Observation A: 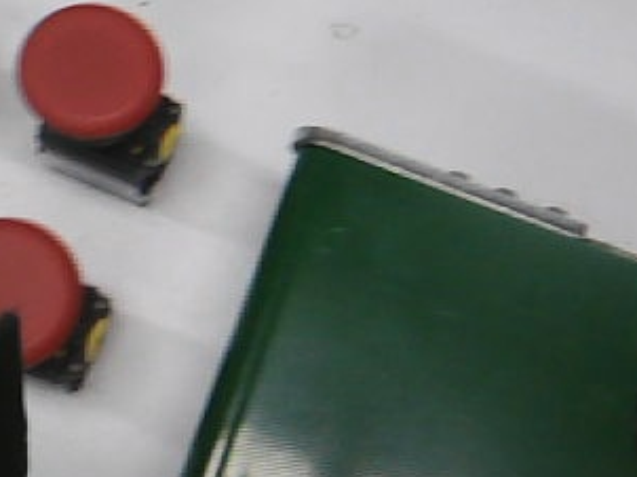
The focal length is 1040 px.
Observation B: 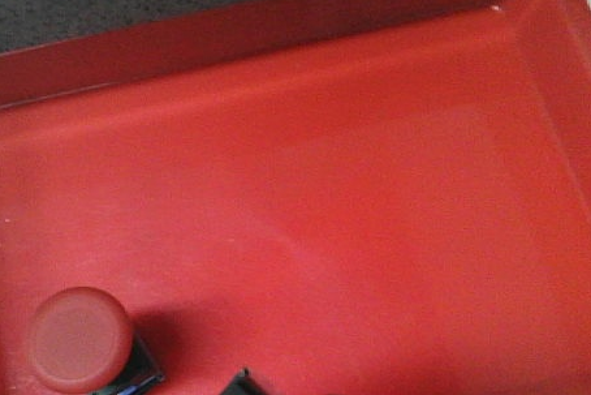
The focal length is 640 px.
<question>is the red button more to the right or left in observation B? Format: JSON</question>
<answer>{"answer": "left"}</answer>
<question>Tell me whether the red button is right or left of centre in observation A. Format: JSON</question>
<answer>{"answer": "left"}</answer>
